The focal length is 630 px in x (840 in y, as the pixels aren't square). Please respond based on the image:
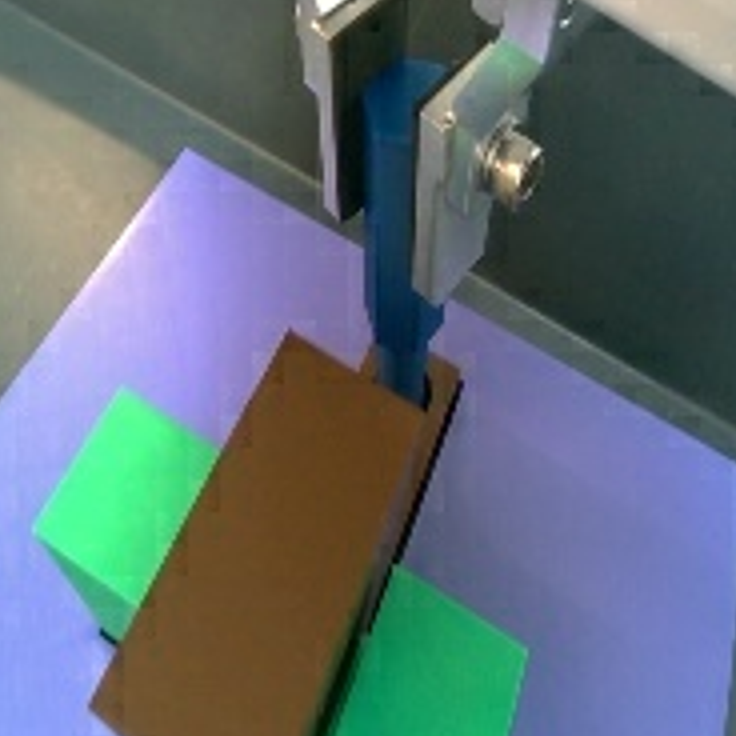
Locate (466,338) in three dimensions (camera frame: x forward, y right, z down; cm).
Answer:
(22.5, 3.5, -0.8)

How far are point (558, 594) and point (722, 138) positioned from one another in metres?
0.149

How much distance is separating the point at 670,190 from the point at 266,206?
163 mm

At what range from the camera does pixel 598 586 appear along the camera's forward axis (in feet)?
0.626

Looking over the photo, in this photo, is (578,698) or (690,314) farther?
(690,314)

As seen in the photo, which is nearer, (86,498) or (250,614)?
(250,614)

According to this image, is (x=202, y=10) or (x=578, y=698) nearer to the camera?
(x=578, y=698)

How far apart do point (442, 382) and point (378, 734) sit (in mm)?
105

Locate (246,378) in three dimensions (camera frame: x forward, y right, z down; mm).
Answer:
(210, -41, 2)

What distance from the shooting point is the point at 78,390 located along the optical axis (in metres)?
0.203

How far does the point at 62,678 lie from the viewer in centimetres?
16.8

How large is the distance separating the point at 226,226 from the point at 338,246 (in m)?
0.043

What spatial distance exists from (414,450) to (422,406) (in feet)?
0.290

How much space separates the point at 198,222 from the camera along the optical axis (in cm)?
23.6

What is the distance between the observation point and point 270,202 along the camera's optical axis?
0.243m

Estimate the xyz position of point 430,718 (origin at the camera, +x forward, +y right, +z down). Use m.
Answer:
(0.121, 0.012, 0.051)

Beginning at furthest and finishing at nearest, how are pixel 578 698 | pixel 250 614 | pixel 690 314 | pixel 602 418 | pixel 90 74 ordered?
1. pixel 90 74
2. pixel 690 314
3. pixel 602 418
4. pixel 578 698
5. pixel 250 614

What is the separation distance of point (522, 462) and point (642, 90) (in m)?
0.124

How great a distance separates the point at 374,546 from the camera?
10.7 cm

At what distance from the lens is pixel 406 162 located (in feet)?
0.427

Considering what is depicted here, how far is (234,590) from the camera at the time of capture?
0.335 feet

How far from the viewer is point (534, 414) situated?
21.4cm

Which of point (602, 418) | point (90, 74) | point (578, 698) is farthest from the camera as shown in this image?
point (90, 74)
